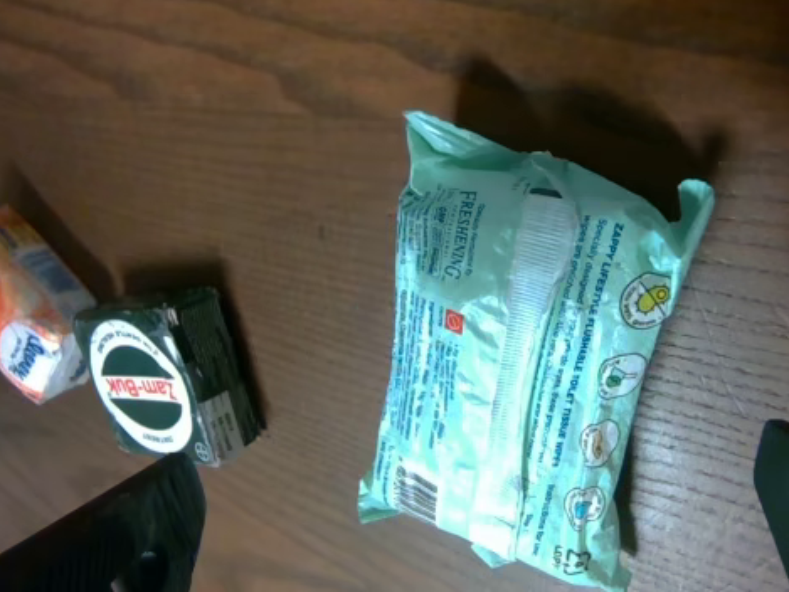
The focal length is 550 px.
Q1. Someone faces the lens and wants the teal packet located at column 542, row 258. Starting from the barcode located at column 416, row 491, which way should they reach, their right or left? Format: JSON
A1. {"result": "left"}

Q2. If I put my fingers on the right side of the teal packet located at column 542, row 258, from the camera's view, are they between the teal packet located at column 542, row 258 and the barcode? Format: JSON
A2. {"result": "no"}

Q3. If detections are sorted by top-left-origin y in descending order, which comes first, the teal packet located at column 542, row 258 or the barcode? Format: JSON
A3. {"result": "the barcode"}

